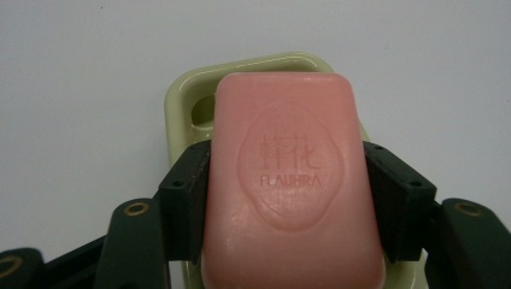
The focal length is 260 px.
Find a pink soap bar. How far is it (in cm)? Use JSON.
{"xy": [292, 237], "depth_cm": 6.7}
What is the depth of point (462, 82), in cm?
16.8
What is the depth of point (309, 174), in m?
0.07
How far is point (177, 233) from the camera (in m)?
0.07
